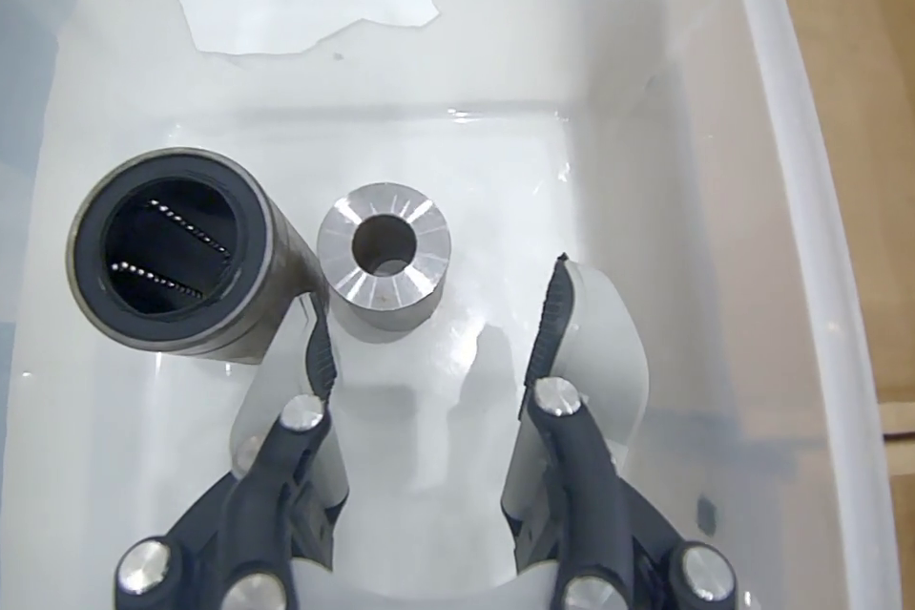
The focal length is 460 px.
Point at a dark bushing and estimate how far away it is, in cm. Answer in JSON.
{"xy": [182, 257], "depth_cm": 14.0}
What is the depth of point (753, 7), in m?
0.096
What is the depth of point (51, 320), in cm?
16.7
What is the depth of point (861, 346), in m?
0.080
